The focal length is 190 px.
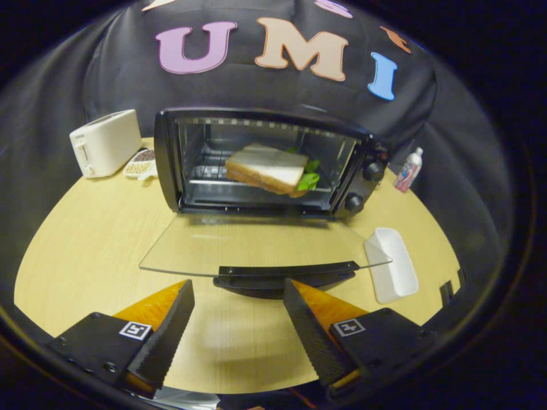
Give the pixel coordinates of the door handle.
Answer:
(284, 277)

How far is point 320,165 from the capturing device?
358 millimetres

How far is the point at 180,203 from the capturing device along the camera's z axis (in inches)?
9.86

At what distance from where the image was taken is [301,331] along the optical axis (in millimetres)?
93

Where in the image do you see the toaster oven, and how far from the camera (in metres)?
(258,117), 0.188 metres

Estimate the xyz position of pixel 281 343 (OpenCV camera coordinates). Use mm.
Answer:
(19, 176, 154)

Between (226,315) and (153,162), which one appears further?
(153,162)

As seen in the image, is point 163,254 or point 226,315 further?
point 163,254

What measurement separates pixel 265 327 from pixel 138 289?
0.170 m

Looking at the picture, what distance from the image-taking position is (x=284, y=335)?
16.4 cm

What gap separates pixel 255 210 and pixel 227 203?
0.047m

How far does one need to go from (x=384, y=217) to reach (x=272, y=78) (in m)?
0.625

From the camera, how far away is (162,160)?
0.192 meters

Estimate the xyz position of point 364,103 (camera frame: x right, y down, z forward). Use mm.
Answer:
(422, -498, 623)

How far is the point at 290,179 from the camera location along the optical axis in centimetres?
24.4

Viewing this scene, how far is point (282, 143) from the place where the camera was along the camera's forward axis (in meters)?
0.438

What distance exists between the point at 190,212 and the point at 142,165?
0.810 feet

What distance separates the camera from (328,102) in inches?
24.39

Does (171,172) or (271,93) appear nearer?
(171,172)
